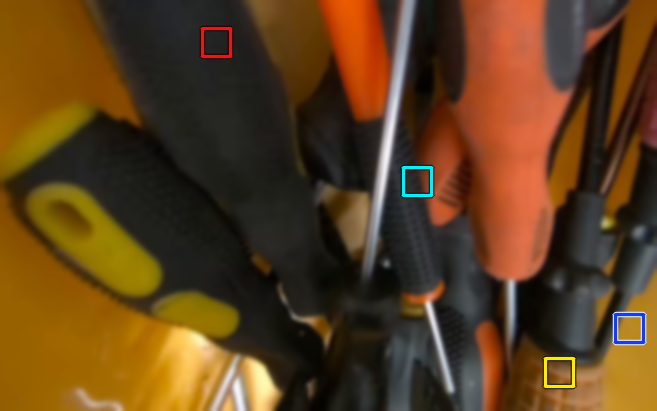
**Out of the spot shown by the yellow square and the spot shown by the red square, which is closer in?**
spot shown by the red square

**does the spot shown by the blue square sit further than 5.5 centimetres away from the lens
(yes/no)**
yes

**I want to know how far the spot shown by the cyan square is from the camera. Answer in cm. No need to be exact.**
7

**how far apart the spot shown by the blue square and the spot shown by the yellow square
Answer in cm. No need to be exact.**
3

